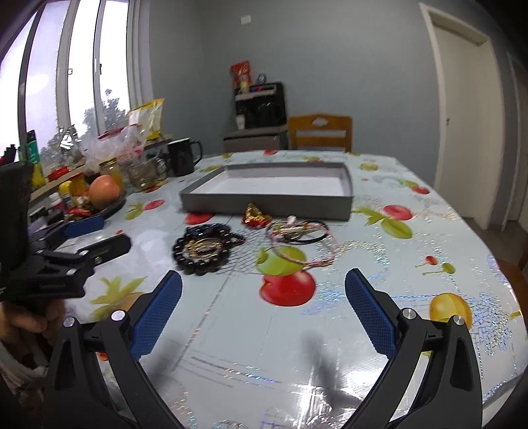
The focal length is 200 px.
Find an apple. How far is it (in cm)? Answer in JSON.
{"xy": [294, 289], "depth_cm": 17.9}
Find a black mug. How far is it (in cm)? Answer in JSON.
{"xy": [182, 160], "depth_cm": 60.1}
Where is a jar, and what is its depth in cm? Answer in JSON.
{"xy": [109, 167], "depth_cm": 51.5}
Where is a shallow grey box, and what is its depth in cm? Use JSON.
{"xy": [312, 178], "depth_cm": 44.0}
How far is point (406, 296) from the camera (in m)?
0.141
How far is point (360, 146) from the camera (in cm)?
134.6
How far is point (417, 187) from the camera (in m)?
0.351
